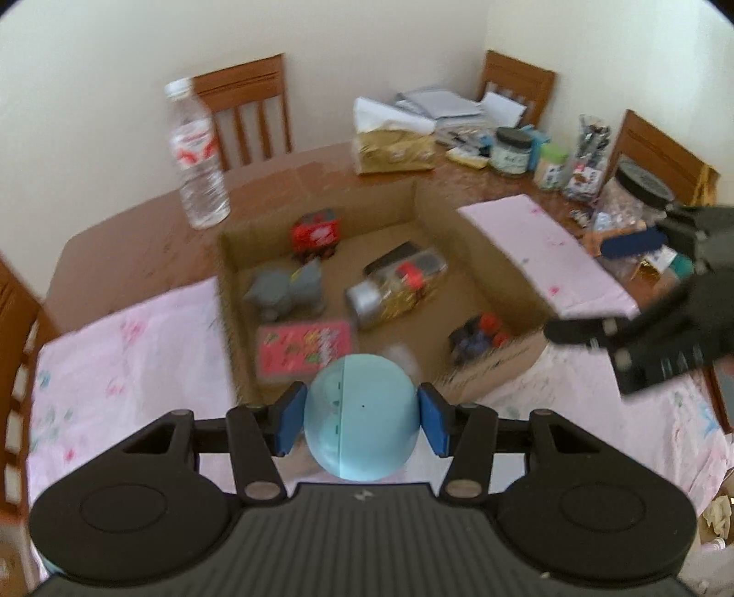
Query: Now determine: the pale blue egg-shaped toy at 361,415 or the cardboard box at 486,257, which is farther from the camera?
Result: The cardboard box.
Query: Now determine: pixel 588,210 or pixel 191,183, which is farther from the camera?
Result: Pixel 588,210.
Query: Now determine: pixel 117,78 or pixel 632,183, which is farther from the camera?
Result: Pixel 117,78.
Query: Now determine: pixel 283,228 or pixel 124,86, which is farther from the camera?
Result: Pixel 124,86.
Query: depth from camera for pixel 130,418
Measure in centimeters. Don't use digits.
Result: Twenty-six centimetres.
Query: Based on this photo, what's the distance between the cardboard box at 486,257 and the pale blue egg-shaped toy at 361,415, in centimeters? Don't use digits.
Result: Twenty-four centimetres.
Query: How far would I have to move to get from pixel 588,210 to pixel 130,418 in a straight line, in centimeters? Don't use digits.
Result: Seventy-one centimetres.
